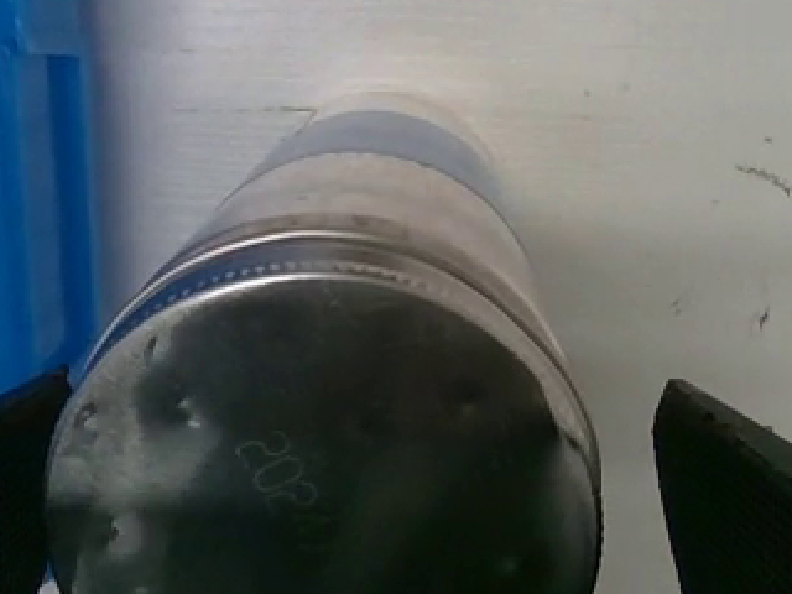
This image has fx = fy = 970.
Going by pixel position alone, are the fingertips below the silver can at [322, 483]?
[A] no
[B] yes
[A] no
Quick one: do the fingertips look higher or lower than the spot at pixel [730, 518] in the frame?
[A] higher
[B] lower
[A] higher
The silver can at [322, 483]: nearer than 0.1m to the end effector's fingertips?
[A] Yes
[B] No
[A] Yes
